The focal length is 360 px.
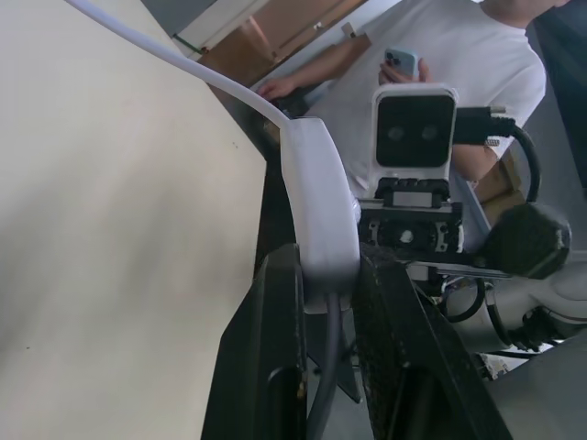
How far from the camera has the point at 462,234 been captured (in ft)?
0.63

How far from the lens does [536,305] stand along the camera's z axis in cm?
29.2

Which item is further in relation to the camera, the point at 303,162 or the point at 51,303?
the point at 51,303

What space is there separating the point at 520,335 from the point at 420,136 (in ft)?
0.70

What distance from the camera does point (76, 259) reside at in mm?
243

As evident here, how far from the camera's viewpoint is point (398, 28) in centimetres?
92.0

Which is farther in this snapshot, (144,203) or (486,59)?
(486,59)

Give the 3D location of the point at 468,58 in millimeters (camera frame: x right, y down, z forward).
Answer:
(421, -395, 862)

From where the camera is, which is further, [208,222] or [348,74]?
[348,74]

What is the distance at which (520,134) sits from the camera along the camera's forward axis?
20.6 cm

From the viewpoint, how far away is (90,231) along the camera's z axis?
0.27 meters

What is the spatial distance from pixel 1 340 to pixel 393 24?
1.05 meters

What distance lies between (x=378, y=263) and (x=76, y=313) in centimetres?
21.6

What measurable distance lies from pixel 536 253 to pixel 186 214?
1.053 feet

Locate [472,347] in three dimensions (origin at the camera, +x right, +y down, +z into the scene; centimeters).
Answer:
(15.8, 11.2, 31.7)

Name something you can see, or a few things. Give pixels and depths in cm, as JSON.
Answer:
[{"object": "white shirt", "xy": [439, 56], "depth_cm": 87.6}]

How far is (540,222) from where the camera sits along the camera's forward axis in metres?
0.16

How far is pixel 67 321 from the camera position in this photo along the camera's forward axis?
21.6cm
